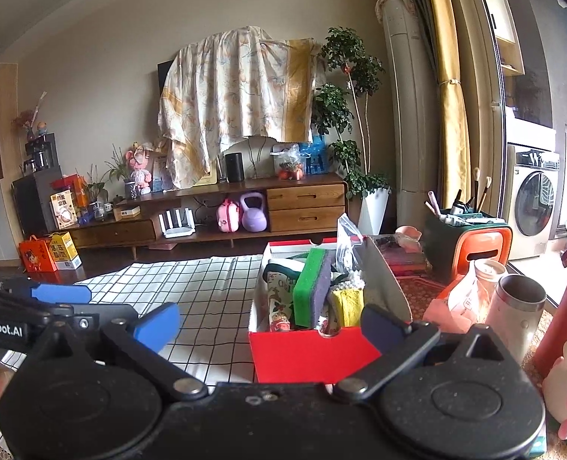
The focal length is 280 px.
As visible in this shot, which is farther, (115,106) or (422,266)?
(115,106)

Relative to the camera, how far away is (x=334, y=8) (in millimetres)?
1536

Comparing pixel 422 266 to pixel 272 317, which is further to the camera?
pixel 422 266

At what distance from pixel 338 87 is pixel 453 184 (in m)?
0.945

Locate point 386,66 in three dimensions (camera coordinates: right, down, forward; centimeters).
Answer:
(73.4, -115.6, 162.5)

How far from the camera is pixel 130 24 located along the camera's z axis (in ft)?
5.182

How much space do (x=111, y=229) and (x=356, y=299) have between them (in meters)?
2.006

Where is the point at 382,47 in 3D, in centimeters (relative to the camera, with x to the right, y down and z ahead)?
(73.2, -133.5, 162.5)

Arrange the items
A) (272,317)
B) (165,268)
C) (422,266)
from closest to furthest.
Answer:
(272,317) → (422,266) → (165,268)

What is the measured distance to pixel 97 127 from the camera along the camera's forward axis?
1873 mm

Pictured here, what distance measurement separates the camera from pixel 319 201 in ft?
5.704

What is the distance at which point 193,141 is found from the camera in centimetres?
183.1

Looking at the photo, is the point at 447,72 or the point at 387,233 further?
the point at 387,233

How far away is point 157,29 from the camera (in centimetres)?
161.0

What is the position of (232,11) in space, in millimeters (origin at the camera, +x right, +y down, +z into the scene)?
(-356, -1621, 1571)

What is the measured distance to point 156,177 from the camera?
6.517 feet

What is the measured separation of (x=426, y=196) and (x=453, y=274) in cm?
130.0

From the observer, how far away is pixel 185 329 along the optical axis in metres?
0.474

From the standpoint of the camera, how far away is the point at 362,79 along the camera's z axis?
5.069 feet

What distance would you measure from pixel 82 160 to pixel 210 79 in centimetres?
137.2

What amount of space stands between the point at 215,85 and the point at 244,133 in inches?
16.26

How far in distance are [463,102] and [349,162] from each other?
86.5 cm

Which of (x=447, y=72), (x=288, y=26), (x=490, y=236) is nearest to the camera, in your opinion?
(x=490, y=236)
